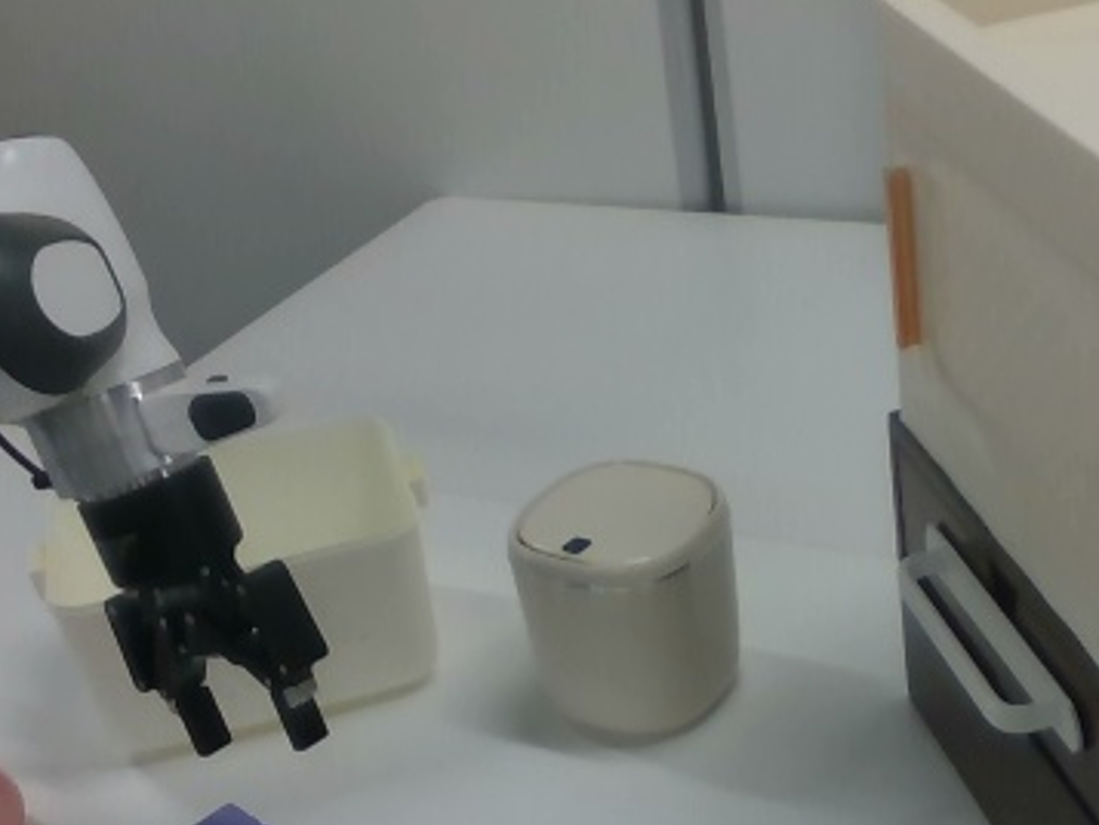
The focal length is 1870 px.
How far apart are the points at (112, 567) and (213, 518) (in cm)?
6.0
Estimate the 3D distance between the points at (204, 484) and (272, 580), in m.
0.065
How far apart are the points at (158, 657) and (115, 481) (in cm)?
11.6
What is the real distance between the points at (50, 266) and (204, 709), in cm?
29.7
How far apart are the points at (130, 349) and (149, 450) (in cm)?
5.3
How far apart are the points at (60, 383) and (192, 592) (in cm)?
15.9
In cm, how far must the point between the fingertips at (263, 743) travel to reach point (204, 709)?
4.9
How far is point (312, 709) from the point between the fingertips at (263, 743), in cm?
5.9
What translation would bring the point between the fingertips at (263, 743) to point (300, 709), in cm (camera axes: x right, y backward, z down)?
3.0, 4.8, -2.1
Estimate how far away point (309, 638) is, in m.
0.999
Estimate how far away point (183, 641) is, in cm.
104.0
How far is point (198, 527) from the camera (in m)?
0.995
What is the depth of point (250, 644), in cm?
100.9
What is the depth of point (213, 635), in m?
1.007
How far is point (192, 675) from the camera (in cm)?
108.0
